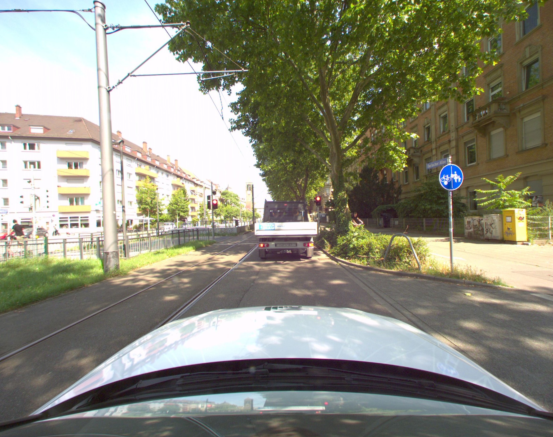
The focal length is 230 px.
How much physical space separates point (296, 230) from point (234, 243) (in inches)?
317

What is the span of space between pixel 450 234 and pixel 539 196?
7.01 metres

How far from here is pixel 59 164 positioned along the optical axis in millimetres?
37376

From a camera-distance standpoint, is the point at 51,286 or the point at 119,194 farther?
the point at 119,194

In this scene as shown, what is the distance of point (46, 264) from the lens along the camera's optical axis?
26.1 feet

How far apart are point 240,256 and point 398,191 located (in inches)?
932

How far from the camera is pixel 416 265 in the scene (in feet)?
19.0

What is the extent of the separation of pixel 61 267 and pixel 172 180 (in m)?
63.2

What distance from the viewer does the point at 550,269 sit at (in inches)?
211

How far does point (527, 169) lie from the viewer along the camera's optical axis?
46.1ft

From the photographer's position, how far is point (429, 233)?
14.4 meters

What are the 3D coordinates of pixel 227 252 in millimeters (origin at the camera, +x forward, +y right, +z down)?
(10899, -2315, 1568)

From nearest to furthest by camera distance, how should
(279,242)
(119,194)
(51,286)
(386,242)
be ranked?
1. (51,286)
2. (386,242)
3. (279,242)
4. (119,194)

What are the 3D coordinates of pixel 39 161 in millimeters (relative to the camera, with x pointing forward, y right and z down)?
(36876, -37362, -8922)

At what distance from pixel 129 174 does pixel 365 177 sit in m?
46.3

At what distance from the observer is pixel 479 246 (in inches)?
343

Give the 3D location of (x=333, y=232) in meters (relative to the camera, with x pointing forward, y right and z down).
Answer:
(12.05, 3.00, 0.72)

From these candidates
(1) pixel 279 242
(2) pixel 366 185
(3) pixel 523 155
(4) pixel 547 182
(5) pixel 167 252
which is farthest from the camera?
(2) pixel 366 185

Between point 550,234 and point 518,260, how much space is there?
4339 millimetres

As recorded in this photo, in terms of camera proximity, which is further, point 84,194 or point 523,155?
point 84,194

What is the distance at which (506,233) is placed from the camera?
8.89 meters

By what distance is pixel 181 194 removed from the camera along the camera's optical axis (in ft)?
162

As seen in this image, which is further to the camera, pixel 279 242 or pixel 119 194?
pixel 119 194
